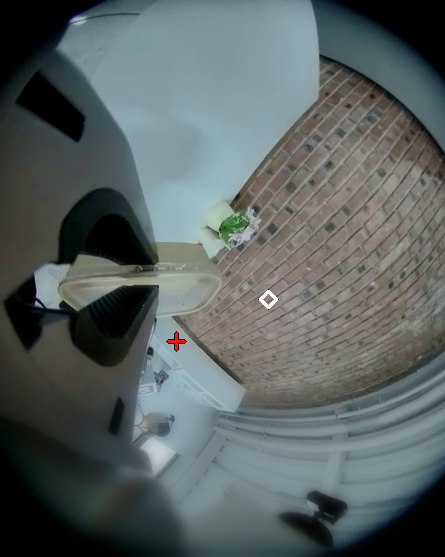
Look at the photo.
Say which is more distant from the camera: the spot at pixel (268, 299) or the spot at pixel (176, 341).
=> The spot at pixel (176, 341).
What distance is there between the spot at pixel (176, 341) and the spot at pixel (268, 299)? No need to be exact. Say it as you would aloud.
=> Eighty-six centimetres.
